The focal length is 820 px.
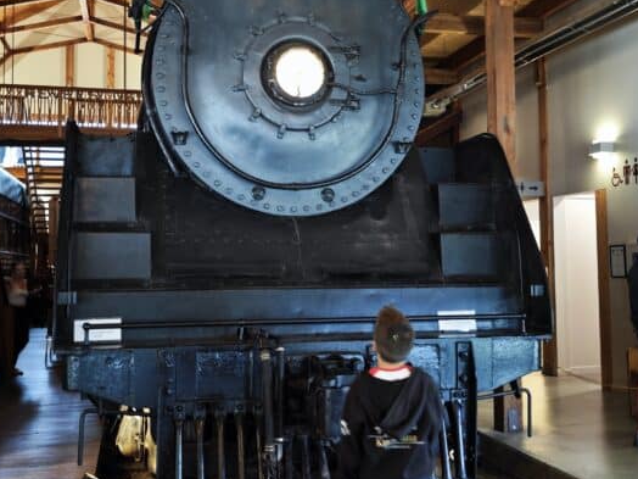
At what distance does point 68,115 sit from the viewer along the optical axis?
1412cm

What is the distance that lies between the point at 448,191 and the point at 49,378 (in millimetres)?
6500

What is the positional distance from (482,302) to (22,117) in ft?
38.7

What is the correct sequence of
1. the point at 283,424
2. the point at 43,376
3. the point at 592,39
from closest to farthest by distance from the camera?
the point at 283,424 < the point at 592,39 < the point at 43,376

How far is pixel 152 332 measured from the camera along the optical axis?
3.35 metres

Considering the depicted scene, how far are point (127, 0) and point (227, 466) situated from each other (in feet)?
51.2

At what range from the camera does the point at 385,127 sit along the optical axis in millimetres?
3876

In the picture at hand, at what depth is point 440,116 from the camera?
470 inches

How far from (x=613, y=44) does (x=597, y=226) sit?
174 centimetres

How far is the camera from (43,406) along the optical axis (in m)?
7.12

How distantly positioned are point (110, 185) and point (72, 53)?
19.6 metres

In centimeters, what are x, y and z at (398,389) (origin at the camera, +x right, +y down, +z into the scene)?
(25, 46, 256)

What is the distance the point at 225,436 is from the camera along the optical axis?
144 inches

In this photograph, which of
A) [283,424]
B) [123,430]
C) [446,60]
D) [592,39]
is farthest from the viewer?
[446,60]

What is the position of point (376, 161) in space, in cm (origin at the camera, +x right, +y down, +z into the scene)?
(27, -37, 386)

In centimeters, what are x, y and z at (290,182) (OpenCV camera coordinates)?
(-13, -26, 375)

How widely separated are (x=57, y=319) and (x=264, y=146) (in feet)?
3.85

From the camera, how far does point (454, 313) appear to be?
11.8 feet

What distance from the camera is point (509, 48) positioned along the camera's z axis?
18.3ft

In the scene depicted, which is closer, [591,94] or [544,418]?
[544,418]

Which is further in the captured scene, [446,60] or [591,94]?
[446,60]

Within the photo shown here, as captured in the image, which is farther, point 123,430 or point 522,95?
point 522,95

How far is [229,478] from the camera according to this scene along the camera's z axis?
3.72m
